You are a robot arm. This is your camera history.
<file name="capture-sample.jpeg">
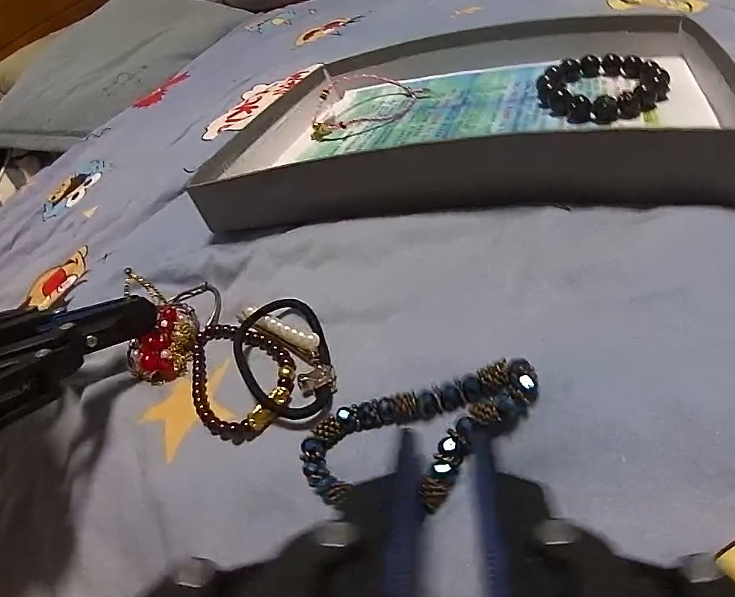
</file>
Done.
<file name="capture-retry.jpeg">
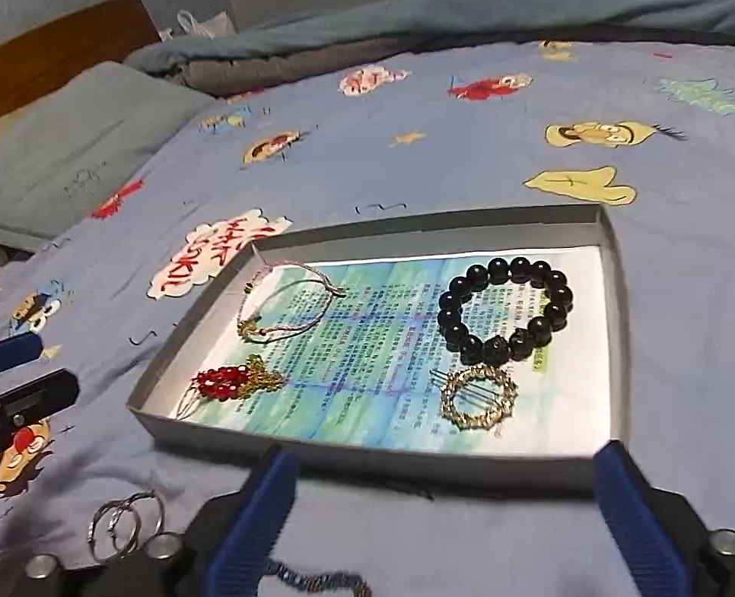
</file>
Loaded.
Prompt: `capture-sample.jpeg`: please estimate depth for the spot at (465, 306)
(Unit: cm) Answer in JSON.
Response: {"estimate_cm": 16}

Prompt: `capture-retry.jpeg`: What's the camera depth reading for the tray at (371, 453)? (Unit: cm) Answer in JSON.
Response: {"estimate_cm": 19}

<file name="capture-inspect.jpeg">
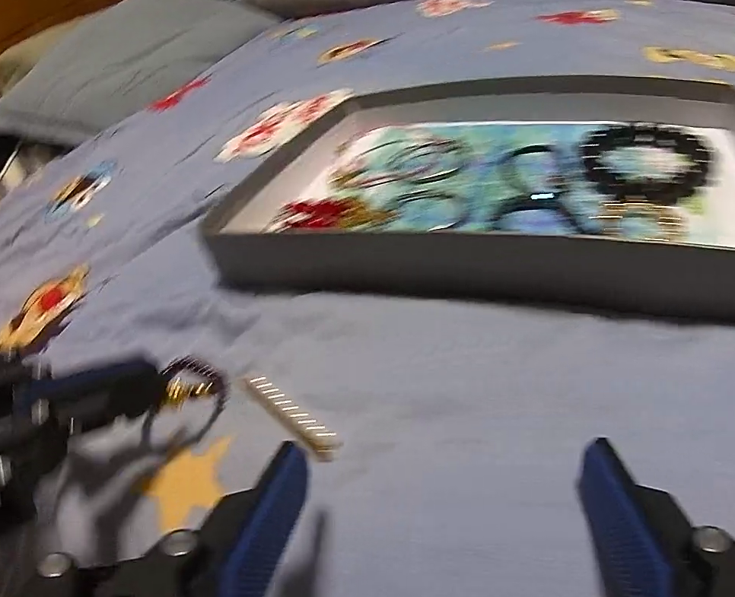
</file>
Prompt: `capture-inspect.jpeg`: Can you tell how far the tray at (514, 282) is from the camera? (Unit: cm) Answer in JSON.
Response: {"estimate_cm": 17}

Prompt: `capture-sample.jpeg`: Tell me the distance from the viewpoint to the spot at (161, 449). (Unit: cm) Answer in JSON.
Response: {"estimate_cm": 17}

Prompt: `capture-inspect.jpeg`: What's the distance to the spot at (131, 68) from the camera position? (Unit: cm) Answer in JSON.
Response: {"estimate_cm": 77}

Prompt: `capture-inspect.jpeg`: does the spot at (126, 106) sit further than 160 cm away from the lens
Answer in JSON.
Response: {"estimate": false}

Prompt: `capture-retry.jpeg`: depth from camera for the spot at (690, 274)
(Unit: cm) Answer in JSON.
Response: {"estimate_cm": 25}

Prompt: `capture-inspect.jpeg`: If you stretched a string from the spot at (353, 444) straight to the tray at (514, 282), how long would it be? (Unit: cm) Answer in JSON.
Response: {"estimate_cm": 8}

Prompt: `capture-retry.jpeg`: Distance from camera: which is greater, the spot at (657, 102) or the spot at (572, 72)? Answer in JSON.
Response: {"estimate": "spot at (572, 72)"}

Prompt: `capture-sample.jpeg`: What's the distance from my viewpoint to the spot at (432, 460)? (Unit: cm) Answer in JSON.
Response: {"estimate_cm": 12}

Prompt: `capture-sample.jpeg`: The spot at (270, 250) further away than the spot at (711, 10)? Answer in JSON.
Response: {"estimate": false}

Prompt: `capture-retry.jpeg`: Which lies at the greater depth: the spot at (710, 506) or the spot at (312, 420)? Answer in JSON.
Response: {"estimate": "spot at (312, 420)"}

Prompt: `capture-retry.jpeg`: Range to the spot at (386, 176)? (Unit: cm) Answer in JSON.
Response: {"estimate_cm": 50}

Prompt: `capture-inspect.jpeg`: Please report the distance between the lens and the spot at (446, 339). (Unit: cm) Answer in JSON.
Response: {"estimate_cm": 17}

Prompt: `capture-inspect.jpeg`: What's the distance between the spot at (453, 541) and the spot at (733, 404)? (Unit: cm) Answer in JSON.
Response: {"estimate_cm": 10}

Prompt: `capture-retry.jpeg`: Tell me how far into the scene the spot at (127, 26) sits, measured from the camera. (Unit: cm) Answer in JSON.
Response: {"estimate_cm": 139}

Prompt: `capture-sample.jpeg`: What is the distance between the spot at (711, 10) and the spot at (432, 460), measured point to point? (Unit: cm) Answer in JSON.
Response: {"estimate_cm": 54}

